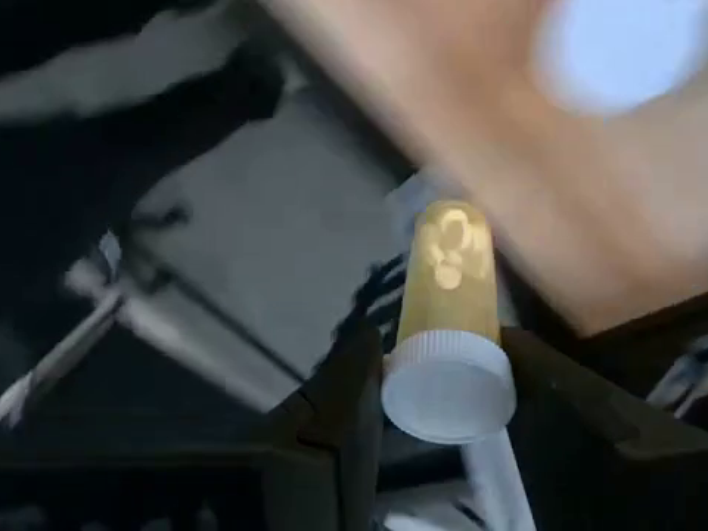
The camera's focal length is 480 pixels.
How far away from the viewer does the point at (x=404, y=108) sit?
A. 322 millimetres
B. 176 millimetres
B

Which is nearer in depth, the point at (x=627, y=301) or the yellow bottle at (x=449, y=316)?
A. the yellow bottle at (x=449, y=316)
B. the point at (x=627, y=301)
A

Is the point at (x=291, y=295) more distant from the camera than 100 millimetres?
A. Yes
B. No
A

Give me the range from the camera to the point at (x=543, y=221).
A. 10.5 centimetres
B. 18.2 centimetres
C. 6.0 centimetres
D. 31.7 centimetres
B

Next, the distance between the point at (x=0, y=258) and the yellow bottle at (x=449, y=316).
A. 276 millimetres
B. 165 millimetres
A

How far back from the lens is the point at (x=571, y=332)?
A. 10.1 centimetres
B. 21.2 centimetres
B

